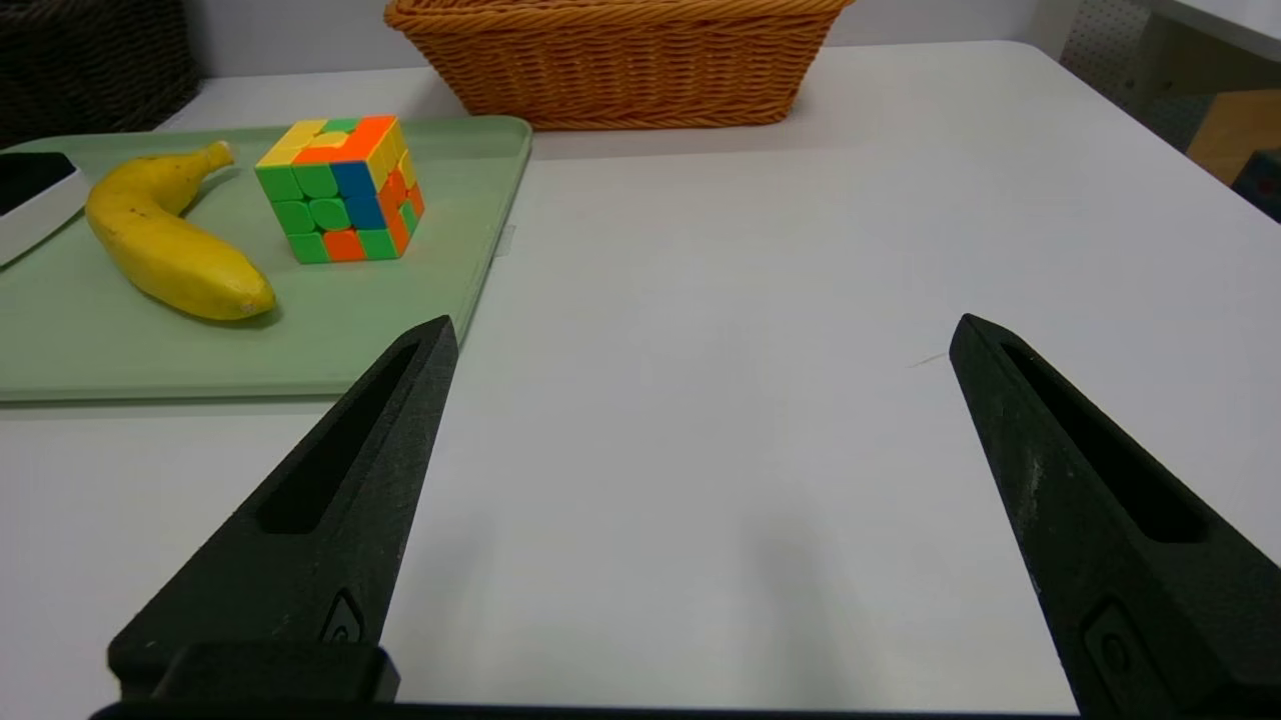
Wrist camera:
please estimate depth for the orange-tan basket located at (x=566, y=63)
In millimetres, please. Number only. 412
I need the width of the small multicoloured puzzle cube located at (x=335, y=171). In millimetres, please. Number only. 74
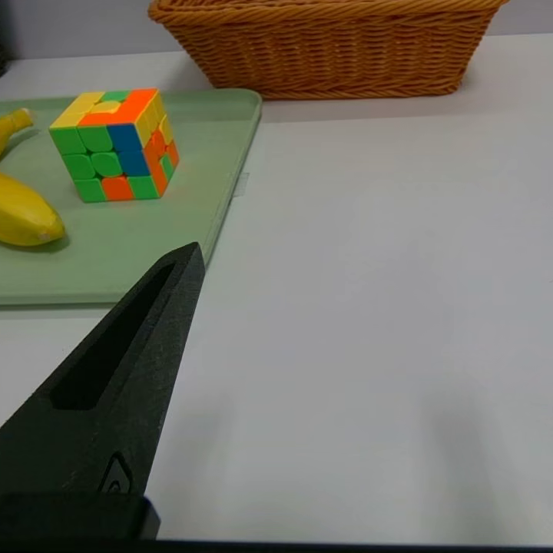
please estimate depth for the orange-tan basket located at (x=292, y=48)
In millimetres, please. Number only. 411
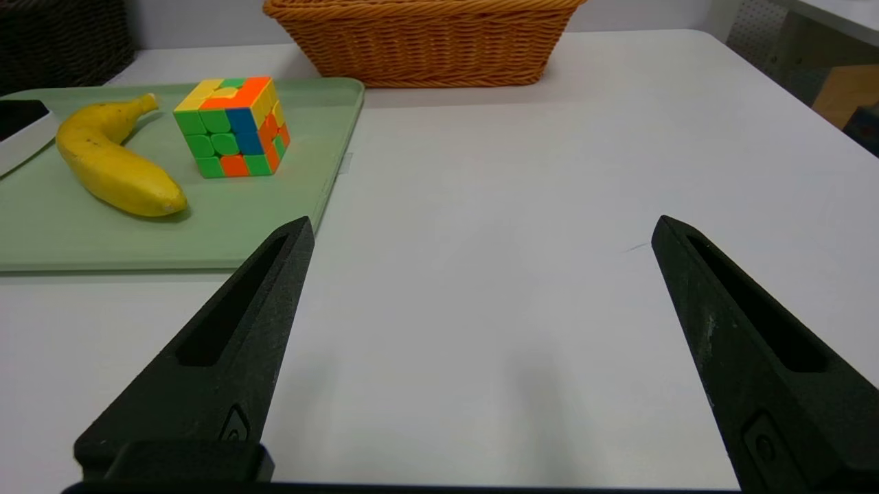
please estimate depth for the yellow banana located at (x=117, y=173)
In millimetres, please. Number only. 288
